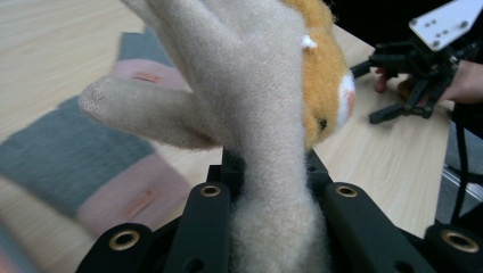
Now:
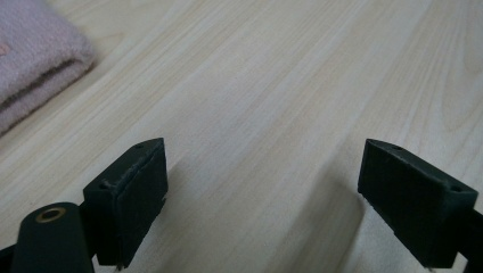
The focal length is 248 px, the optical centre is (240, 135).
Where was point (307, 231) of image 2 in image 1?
out of view
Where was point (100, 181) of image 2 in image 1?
on the gripper
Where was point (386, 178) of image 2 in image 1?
on the gripper
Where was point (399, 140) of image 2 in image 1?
hidden
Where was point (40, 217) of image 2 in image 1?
on the gripper
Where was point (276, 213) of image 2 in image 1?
out of view
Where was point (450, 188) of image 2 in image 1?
on the gripper
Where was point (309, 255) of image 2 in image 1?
out of view
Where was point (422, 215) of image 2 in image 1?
on the gripper
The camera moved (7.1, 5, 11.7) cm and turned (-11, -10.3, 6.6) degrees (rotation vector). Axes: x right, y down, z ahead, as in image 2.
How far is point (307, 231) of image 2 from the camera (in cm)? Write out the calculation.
In image 1: out of view, so can't triangulate
Estimated depth ≈ 9.6 cm
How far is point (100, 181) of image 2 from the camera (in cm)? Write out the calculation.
In image 1: it moves with the camera, so can't triangulate
Estimated depth ≈ 6.1 cm
